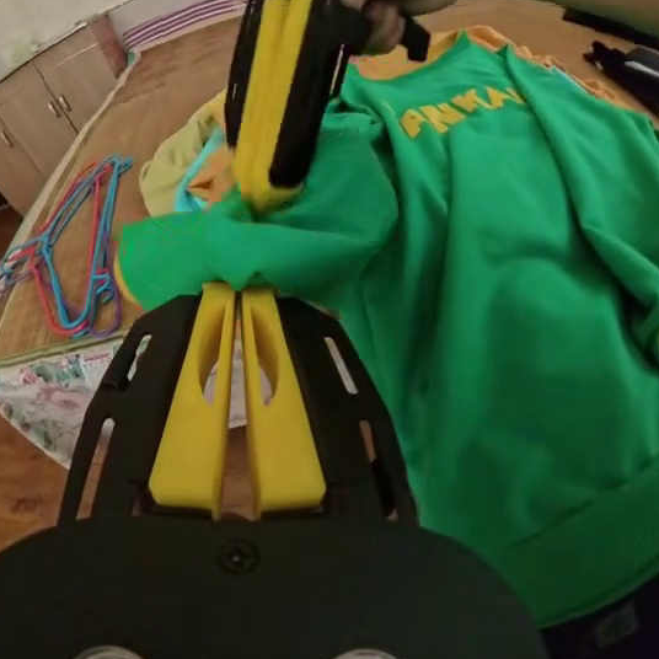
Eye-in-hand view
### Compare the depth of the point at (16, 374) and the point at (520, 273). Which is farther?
point at (16, 374)

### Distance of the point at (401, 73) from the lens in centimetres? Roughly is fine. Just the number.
47

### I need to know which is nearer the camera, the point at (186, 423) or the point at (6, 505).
point at (186, 423)

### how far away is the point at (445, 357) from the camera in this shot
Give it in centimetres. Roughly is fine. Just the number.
22

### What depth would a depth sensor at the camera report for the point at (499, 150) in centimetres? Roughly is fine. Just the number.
30

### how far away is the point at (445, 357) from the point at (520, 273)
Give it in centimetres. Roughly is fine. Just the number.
9

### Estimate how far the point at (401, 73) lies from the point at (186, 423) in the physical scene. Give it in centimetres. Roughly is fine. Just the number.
61

